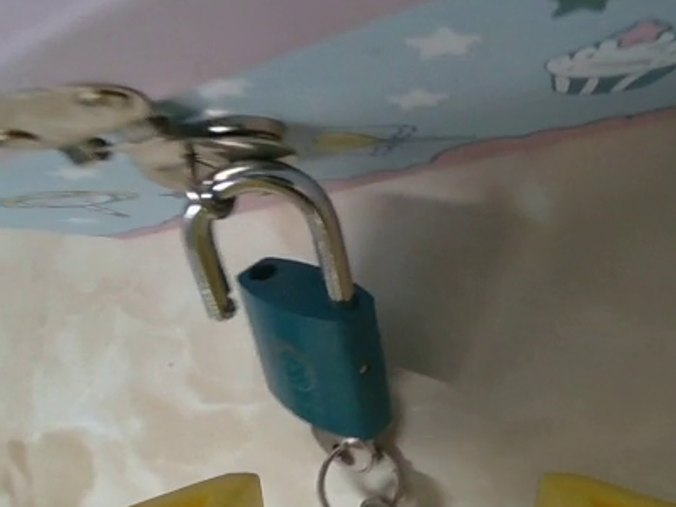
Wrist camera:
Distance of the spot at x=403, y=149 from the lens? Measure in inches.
3.8 inches
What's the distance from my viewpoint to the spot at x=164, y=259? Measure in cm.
15.6 centimeters
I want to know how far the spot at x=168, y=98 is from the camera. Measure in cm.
7.0 centimeters
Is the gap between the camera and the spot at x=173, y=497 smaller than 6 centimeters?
No
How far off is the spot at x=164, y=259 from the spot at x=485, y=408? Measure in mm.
84 millimeters
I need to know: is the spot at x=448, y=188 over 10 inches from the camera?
No
